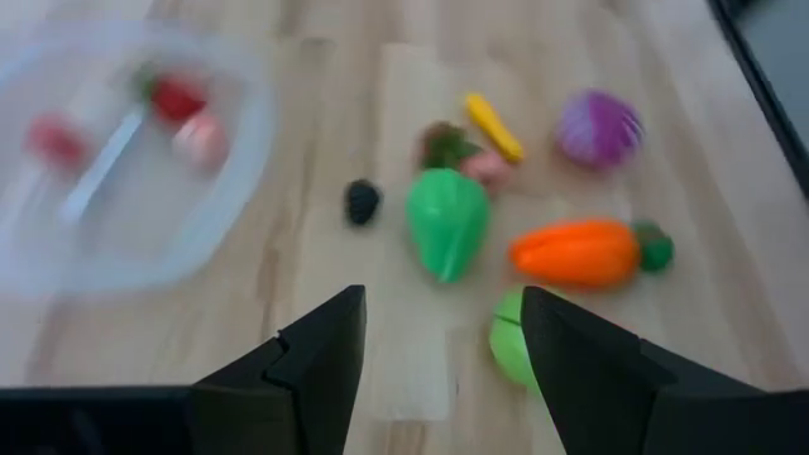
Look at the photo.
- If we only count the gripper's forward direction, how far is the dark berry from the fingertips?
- 14.1 cm
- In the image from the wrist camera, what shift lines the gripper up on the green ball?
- 4.2 cm right, 7.0 cm down
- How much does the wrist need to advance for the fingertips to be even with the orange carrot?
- 11.2 cm
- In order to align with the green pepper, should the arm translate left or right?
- right
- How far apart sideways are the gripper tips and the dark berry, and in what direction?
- 3.7 cm left
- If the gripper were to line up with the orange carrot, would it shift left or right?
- right
